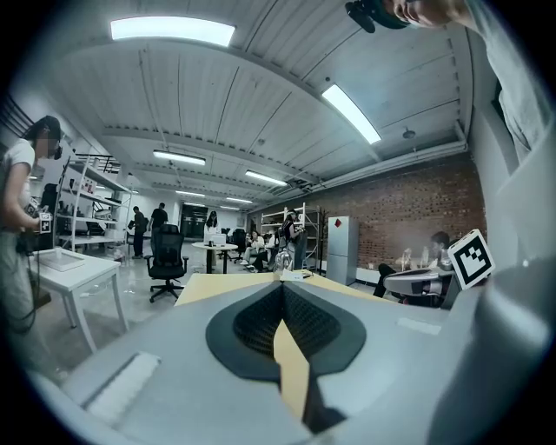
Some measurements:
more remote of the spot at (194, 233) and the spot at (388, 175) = spot at (194, 233)
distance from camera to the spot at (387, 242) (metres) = 2.22
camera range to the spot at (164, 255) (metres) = 1.62
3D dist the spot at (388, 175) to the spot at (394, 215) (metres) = 0.88
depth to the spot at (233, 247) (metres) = 2.57
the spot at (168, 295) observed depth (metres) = 1.41
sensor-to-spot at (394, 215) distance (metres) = 2.15
